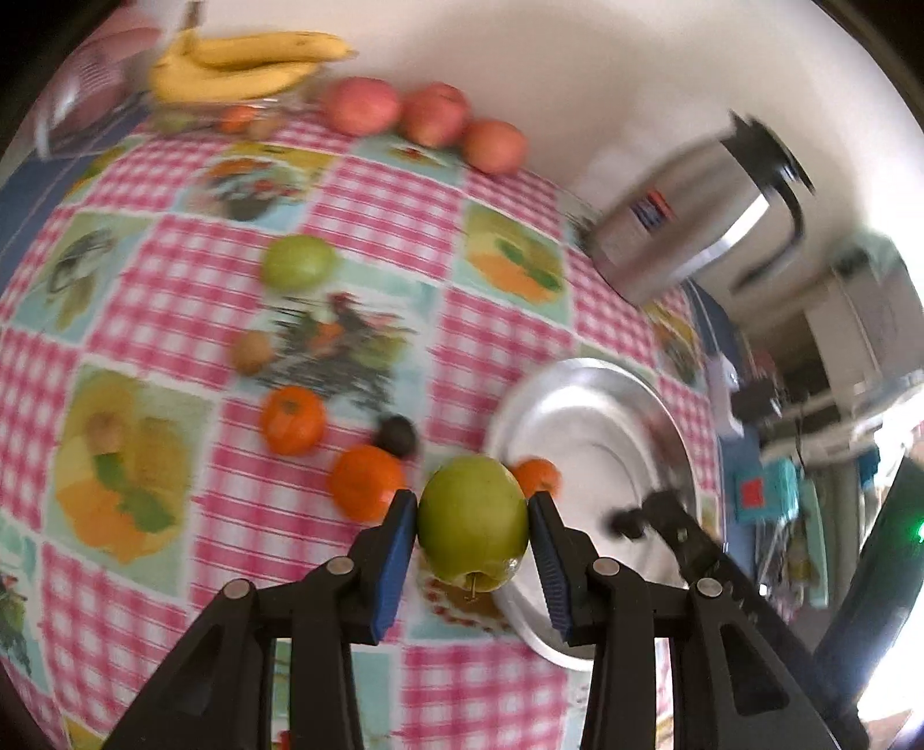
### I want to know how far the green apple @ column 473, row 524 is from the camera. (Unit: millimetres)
I'd estimate 97 mm.

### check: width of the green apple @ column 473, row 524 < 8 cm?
yes

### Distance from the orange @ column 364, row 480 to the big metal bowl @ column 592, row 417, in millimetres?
About 197 mm, straight-line.

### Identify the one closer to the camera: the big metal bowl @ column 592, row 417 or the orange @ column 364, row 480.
Closer: the orange

